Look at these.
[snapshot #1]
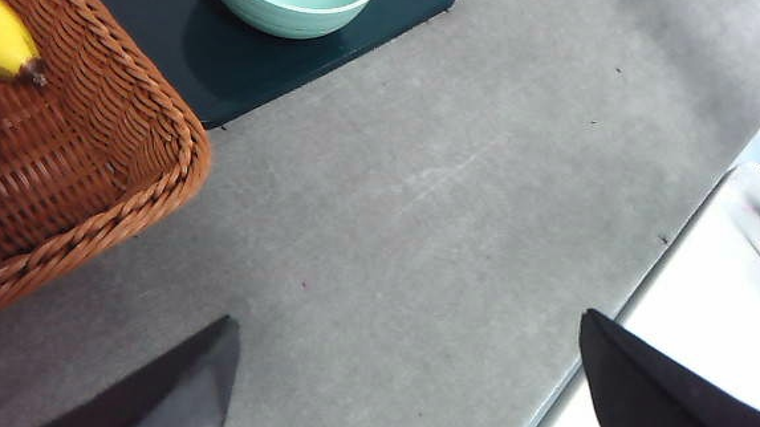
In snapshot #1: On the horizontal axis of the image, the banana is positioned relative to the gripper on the left.
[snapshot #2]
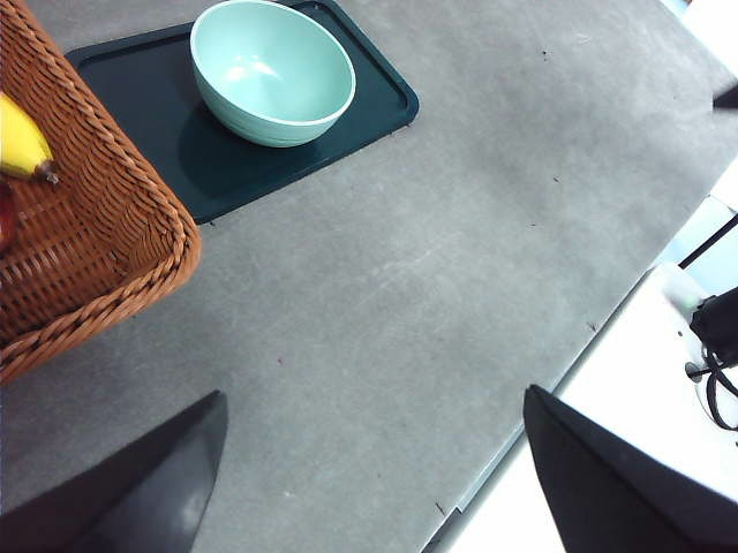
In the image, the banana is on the left.
